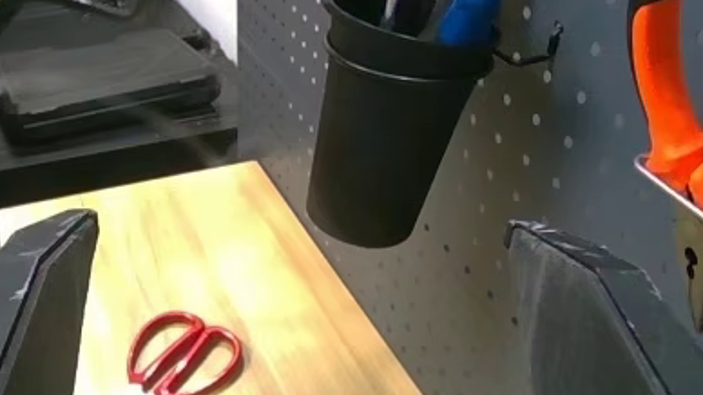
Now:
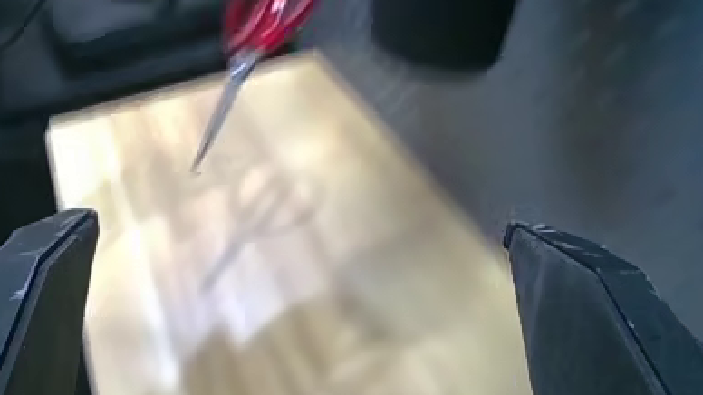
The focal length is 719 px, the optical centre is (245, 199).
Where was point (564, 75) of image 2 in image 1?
[467, 234]
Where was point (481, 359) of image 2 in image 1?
out of view
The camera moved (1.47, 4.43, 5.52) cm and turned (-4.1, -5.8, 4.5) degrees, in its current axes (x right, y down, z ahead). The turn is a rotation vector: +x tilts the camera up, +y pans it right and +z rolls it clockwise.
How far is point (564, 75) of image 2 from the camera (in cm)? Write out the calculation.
Same point in image 1: (467, 234)
Lens distortion: small
Corrected for the turn = (467, 234) rotated by (4.1, 5.8, -4.5) degrees = (550, 162)
Shift in y = 162 − 75 = 87 px
Pixels from centre = 162 − 199 = -37 px
Depth = (focal length × move down − pixels from centre × move ahead) / shift = (719 × 4.43 − (-37) × 5.52) / 87 = (3185.17 − (-204.24)) / 87 = 3389.41 / 87 = 39.0 cm
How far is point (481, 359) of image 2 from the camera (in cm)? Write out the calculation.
Same point in image 1: out of view, so can't triangulate
Estimated depth ≈ 43.9 cm
